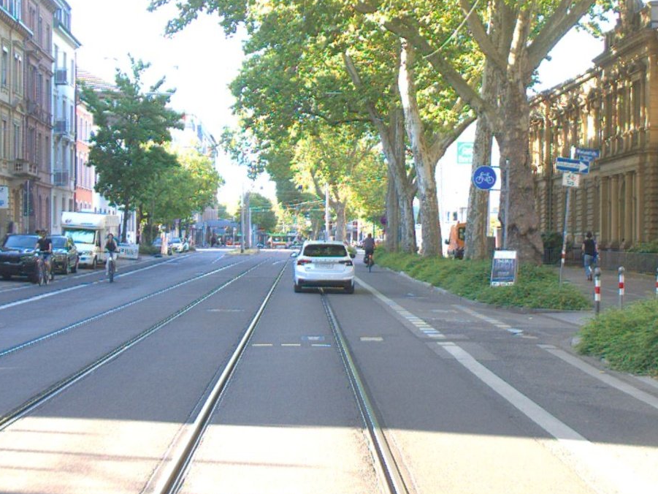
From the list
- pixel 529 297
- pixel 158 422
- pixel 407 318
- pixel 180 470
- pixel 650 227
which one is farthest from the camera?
pixel 650 227

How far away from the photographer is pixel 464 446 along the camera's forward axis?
8.90 metres

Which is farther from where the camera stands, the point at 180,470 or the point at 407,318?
the point at 407,318

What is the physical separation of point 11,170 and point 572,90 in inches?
1297

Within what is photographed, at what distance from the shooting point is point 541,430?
9819 millimetres

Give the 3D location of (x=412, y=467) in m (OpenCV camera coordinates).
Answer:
(0.56, 1.40, 7.90)

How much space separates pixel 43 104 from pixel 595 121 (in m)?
35.8

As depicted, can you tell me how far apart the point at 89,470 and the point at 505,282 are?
22.6m

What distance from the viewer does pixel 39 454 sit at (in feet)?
27.3

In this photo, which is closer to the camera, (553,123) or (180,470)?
(180,470)

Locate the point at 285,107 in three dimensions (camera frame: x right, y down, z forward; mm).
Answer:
(-2591, -8033, 71426)

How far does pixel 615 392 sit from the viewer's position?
12.4 meters

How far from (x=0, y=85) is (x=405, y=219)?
23591mm

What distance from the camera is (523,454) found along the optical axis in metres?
8.53

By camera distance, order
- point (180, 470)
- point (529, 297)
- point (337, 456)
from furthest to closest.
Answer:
point (529, 297), point (337, 456), point (180, 470)

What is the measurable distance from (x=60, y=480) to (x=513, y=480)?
112 inches

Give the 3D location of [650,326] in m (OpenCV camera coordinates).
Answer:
(4.06, 0.96, 14.90)

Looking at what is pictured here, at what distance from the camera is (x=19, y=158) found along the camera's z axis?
2734 inches

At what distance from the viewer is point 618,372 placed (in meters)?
14.5

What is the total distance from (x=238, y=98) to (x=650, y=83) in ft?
99.7

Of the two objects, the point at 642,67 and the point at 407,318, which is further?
the point at 642,67

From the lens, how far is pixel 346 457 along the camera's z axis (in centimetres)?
817

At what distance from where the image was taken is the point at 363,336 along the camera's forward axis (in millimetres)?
18206
